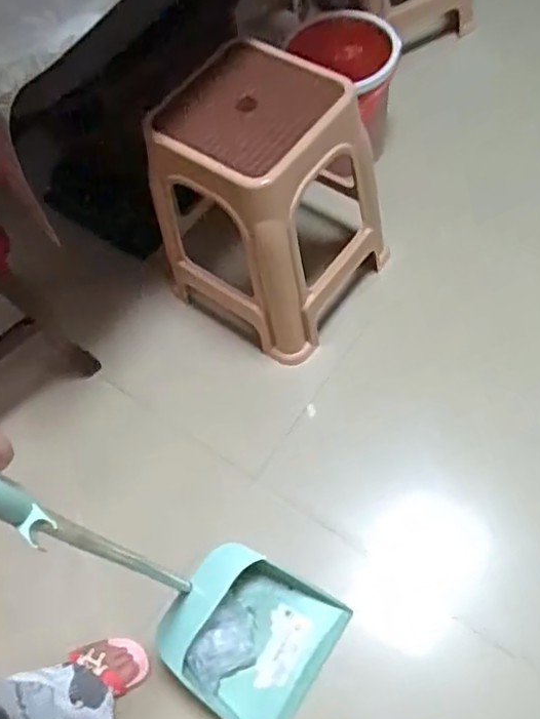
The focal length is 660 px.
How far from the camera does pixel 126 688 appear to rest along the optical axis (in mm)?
1118

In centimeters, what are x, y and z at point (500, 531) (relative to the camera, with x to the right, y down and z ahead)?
(47.0, 35.2, 133.3)

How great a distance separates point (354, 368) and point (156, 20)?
79.7cm

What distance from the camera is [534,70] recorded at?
5.187 ft

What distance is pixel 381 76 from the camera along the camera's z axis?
1309 millimetres

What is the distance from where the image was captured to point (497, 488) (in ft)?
4.470

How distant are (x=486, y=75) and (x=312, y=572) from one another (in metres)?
1.270

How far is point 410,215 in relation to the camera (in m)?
1.565

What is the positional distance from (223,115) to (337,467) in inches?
30.19

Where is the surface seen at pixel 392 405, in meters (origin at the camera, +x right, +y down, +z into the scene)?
(0.271, 0.102, 1.448)

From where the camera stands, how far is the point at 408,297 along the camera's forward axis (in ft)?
4.744

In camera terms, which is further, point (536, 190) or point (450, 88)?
point (450, 88)

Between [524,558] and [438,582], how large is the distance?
0.174m

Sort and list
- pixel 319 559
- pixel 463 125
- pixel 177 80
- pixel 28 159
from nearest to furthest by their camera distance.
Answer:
pixel 177 80, pixel 28 159, pixel 319 559, pixel 463 125

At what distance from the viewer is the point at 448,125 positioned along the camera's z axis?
1.642m

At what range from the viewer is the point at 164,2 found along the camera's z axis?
0.868m

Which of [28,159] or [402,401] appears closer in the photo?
[28,159]

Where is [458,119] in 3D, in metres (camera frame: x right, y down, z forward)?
(0.471, -0.600, 1.655)

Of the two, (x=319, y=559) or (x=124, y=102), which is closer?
(x=124, y=102)

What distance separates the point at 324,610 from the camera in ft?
3.777

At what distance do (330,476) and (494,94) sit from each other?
3.340 ft

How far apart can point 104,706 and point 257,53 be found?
1.145m

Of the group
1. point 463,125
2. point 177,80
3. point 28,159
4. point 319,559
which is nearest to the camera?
point 177,80
